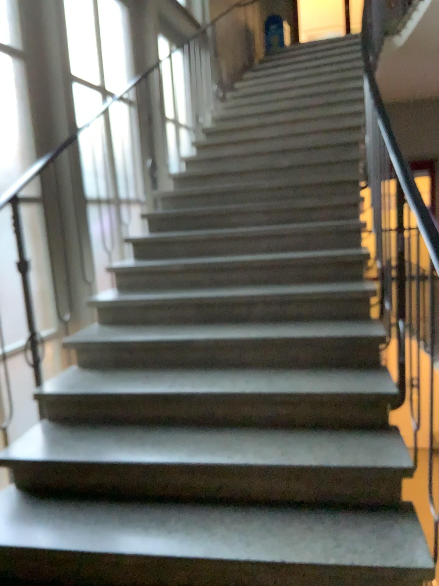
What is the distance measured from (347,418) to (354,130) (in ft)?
8.91

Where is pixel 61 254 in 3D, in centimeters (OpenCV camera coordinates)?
(-101, -21, 320)

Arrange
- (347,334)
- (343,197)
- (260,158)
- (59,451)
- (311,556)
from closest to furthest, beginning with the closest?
1. (311,556)
2. (59,451)
3. (347,334)
4. (343,197)
5. (260,158)

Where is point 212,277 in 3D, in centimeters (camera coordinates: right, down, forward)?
(-4, -6, 299)

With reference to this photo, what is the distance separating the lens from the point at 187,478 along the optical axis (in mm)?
1892

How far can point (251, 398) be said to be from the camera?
211cm

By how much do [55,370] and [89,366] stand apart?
0.35 meters

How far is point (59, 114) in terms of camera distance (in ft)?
10.6

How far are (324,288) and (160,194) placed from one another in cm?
195

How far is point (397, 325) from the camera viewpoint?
2.03 m

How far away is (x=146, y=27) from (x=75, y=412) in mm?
3682

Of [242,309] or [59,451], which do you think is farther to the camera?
[242,309]

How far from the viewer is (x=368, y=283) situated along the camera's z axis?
262cm

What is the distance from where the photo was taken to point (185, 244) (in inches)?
132

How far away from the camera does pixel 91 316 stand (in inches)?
128

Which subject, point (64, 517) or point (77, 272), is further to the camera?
point (77, 272)

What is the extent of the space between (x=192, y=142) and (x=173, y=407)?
325 centimetres

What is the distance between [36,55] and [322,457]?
9.52 feet

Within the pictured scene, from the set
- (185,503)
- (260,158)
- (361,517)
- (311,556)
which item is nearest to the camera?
(311,556)

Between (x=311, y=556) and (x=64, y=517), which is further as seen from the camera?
(x=64, y=517)

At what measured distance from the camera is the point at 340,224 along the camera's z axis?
3.13m

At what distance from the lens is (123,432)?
84.4 inches

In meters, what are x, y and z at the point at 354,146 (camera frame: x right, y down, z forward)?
(1.04, -1.07, 3.81)
